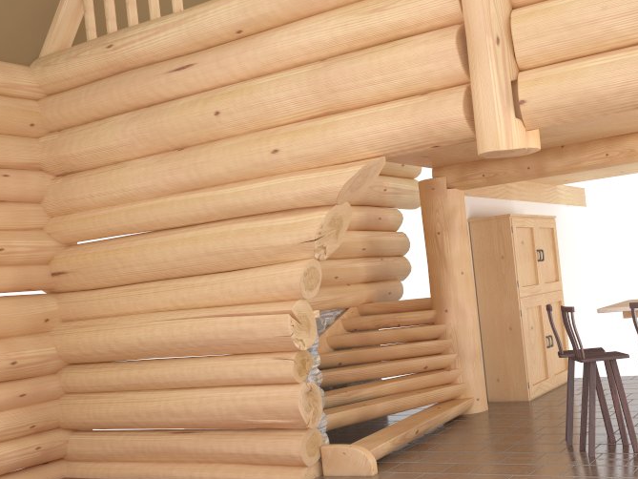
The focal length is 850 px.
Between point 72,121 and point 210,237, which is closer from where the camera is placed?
point 210,237

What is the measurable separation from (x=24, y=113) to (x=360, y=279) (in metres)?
4.42

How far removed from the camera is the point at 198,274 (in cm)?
836

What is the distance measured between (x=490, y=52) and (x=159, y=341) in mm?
4160

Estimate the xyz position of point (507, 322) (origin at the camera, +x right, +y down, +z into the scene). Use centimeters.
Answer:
(243, 106, 1072)

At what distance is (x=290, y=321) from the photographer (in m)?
7.48

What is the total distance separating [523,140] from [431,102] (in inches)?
32.3

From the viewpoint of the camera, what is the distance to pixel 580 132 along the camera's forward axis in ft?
28.5

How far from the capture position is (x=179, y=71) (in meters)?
8.25

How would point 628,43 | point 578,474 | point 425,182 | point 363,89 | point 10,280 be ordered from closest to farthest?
point 628,43
point 578,474
point 363,89
point 10,280
point 425,182

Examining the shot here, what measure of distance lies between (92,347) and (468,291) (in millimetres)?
4437

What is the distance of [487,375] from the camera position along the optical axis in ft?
35.7

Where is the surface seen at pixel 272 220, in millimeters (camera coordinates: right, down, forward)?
(-420, -166, 7749)

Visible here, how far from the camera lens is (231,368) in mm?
7884

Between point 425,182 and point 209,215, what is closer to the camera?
point 209,215

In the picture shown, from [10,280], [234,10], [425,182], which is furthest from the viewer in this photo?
[425,182]

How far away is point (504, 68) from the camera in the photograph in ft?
20.8

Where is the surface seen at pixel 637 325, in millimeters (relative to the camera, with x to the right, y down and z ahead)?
(2618, 706, 6762)

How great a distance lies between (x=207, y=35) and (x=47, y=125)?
2372 mm

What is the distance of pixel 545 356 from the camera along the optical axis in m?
11.2

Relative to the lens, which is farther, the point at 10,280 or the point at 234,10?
the point at 10,280

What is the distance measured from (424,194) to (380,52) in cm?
364

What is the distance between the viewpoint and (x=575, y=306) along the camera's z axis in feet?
47.5
